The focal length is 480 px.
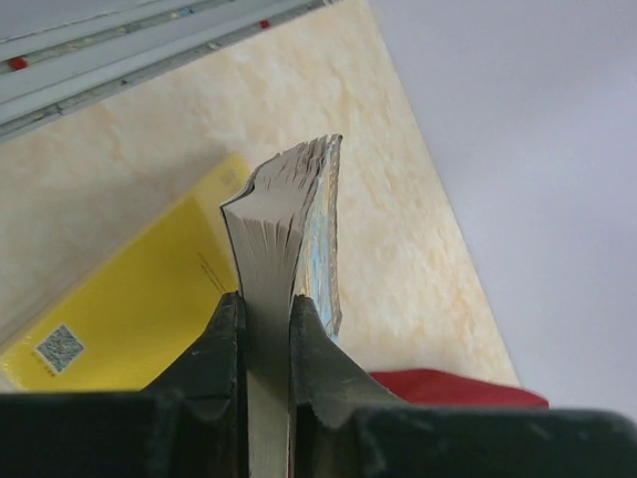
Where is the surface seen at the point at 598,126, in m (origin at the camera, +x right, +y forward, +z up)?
(0.319, 0.580, 0.128)

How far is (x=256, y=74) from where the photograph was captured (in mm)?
412

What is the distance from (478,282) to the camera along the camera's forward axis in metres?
0.752

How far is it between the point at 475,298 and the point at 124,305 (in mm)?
581

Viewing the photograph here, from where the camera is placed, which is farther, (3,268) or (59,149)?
(59,149)

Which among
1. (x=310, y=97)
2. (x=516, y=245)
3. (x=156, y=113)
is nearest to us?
(x=156, y=113)

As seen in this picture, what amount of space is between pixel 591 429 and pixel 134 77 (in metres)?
0.354

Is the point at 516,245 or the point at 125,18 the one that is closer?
the point at 125,18

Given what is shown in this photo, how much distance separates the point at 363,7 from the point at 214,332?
0.585 metres

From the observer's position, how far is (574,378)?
2.549 feet

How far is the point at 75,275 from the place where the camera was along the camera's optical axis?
256 mm

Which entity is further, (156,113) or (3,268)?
(156,113)

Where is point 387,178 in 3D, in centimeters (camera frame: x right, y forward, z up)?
(7.8, 57.0, 7.1)

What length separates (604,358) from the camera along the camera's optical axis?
0.735 meters

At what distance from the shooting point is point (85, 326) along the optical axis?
0.793ft

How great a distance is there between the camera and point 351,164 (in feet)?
1.685

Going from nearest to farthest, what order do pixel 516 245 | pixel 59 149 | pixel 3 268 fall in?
pixel 3 268 < pixel 59 149 < pixel 516 245

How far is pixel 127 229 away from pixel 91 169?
42 mm

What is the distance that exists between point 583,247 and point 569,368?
22.2 centimetres

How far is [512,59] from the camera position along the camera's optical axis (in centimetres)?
58.1

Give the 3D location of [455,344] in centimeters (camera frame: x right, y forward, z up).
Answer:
(17.9, 64.8, -13.9)

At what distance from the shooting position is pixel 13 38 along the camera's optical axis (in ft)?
0.869

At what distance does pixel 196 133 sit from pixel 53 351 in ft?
0.604
